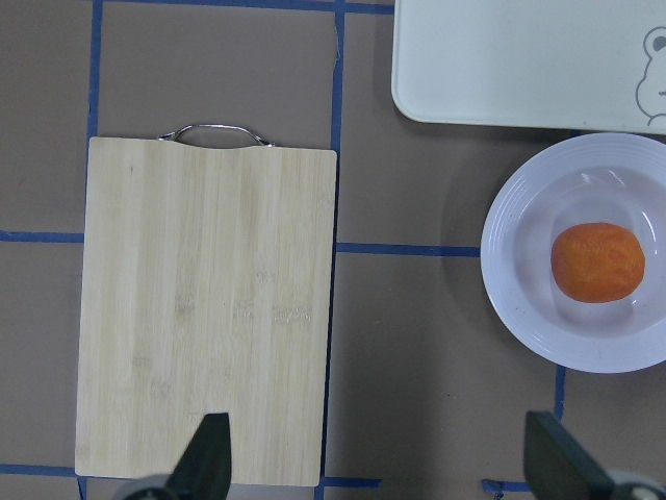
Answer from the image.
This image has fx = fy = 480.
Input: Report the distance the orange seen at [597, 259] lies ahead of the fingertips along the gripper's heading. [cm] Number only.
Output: 27.6
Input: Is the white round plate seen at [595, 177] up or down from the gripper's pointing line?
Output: up
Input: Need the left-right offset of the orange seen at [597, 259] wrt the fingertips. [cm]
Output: 22.3 to the right
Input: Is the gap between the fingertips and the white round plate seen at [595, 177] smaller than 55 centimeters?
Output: yes
